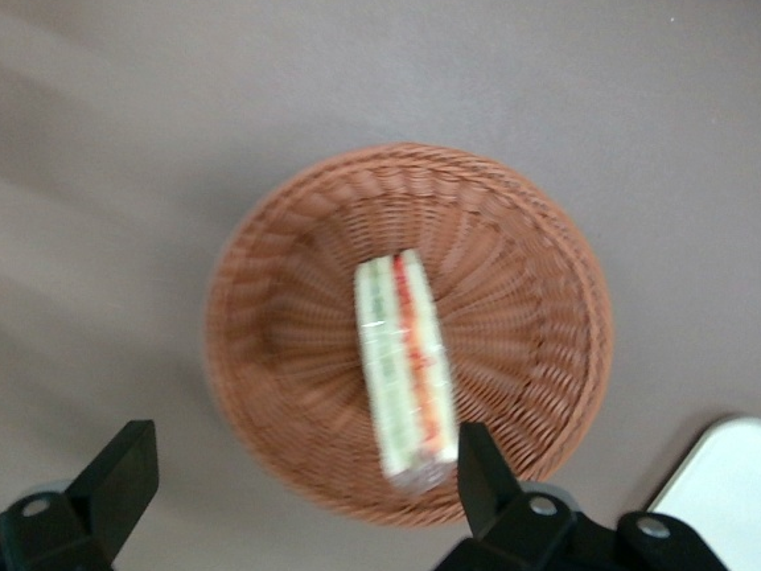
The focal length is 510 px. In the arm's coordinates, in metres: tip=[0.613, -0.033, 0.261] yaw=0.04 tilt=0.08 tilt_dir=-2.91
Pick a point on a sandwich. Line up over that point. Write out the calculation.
Sandwich: pixel (407, 362)
Where the gripper would land: (356, 280)
Offset right in the image ≈ 0.036 m
Offset up in the image ≈ -0.042 m
Image right, in the arm's axes = (cos(yaw), sin(yaw)) = (cos(0.04), sin(0.04)) = (0.999, 0.040)
Image up, in the arm's axes = (-sin(yaw), cos(yaw)) = (-0.040, 0.999)
Move = offset right * image right + offset up * image up = 0.036 * (0.999, 0.040) + (-0.042) * (-0.040, 0.999) = (0.038, -0.041) m
Goal = tip + move = (0.613, -0.033) + (0.038, -0.041) = (0.651, -0.074) m
Length of the move = sqrt(0.038^2 + (-0.041)^2) = 0.056 m
Lined up before the move (within 0.02 m)? 0.056 >= 0.02, so no
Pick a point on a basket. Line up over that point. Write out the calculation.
Basket: pixel (279, 336)
Where the gripper would land: (356, 280)
Offset right in the image ≈ -0.065 m
Offset up in the image ≈ -0.051 m
Image right, in the arm's axes = (cos(yaw), sin(yaw)) = (cos(0.04), sin(0.04)) = (0.999, 0.040)
Image up, in the arm's axes = (-sin(yaw), cos(yaw)) = (-0.040, 0.999)
Move = offset right * image right + offset up * image up = -0.065 * (0.999, 0.040) + (-0.051) * (-0.040, 0.999) = (-0.063, -0.054) m
Goal = tip + move = (0.613, -0.033) + (-0.063, -0.054) = (0.550, -0.087) m
Length of the move = sqrt((-0.063)^2 + (-0.054)^2) = 0.083 m
Lined up before the move (within 0.02 m)? 0.083 >= 0.02, so no
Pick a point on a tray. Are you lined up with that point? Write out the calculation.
Tray: pixel (732, 485)
Where the gripper would land: (356, 280)
Offset right in the image ≈ 0.312 m
Offset up in the image ≈ -0.184 m
Image right, in the arm's axes = (cos(yaw), sin(yaw)) = (cos(0.04), sin(0.04)) = (0.999, 0.040)
Image up, in the arm's axes = (-sin(yaw), cos(yaw)) = (-0.040, 0.999)
Move = offset right * image right + offset up * image up = 0.312 * (0.999, 0.040) + (-0.184) * (-0.040, 0.999) = (0.319, -0.171) m
Goal = tip + move = (0.613, -0.033) + (0.319, -0.171) = (0.932, -0.204) m
Length of the move = sqrt(0.319^2 + (-0.171)^2) = 0.362 m
Lined up (within 0.02 m)? 0.362 >= 0.02, so no
